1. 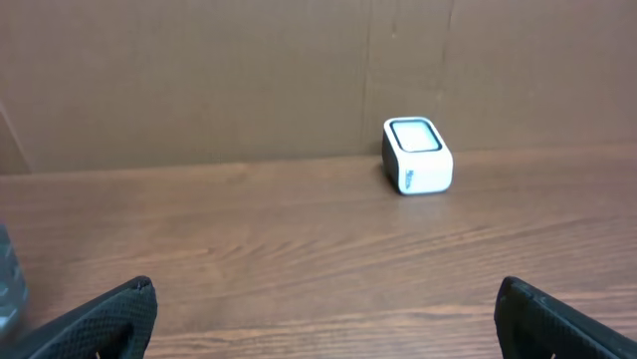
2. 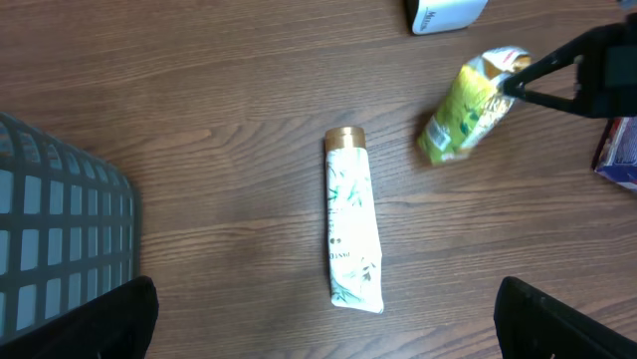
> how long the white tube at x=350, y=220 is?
about 0.205 metres
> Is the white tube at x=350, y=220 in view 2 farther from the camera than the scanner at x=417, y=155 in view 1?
no
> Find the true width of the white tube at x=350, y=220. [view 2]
about 0.057 metres
